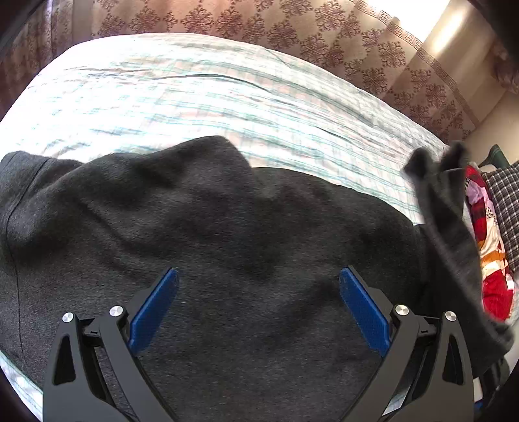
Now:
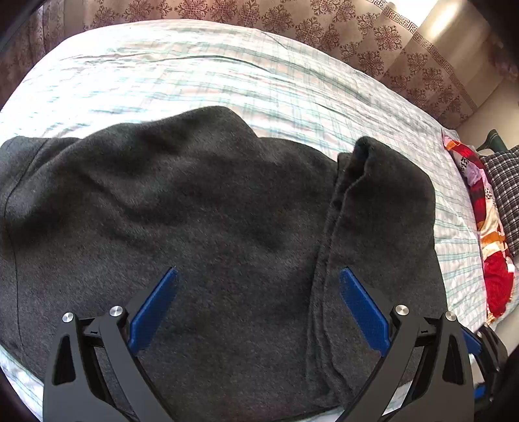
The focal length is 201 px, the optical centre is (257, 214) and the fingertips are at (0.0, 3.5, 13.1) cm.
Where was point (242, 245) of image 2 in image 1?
[234, 280]
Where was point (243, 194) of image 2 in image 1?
[237, 230]
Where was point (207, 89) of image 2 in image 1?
[207, 112]
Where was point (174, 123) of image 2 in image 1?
[169, 156]
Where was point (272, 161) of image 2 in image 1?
[266, 196]
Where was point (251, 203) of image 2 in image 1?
[244, 239]
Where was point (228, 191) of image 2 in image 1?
[222, 227]
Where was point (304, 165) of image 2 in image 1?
[302, 196]
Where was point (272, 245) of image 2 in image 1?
[264, 280]
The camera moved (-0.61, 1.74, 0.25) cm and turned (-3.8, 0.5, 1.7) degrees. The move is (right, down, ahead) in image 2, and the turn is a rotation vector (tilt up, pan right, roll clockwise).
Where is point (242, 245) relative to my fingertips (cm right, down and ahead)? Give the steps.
In image 1: (234, 280)
Lens distortion: too large to triangulate
Estimated depth ≈ 14.1 cm
Right of the camera = (x - centre x) · depth / focal length = (242 - 257) · 14.1 / 201 = -1.1 cm
Down from the camera = (y - centre y) · depth / focal length = (245 - 214) · 14.1 / 201 = 2.2 cm
Offset = (right, down, depth) - fingertips = (-1.1, 2.2, 14.1) - (0.0, 3.5, 13.1) = (-1.1, -1.3, 1.0) cm
Between the fingers? maybe
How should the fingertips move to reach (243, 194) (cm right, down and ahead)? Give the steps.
In image 1: (237, 230)
Lens distortion: small
Corrected for the turn = (237, 230) rotated by (3.8, -0.5, -1.7) degrees = (236, 217)
Parallax in y = 217 - 194 = 23 px
Pixels from centre = 217 - 214 = 3 px
Depth = (focal length · move down - pixels from centre · move ahead) / parallax = (201 · 1.74 - 3 · 0.25) / 23 = (349.74 - 0.75) / 23 = 348.99 / 23 = 15.2 cm
Right of the camera = (x - centre x) · depth / focal length = (243 - 257) · 15.2 / 201 = -1.1 cm
Down from the camera = (y - centre y) · depth / focal length = (194 - 214) · 15.2 / 201 = -1.5 cm
Offset = (right, down, depth) - fingertips = (-1.1, -1.5, 15.2) - (0.0, 3.5, 13.1) = (-1.1, -5.0, 2.1) cm
Between the fingers? no
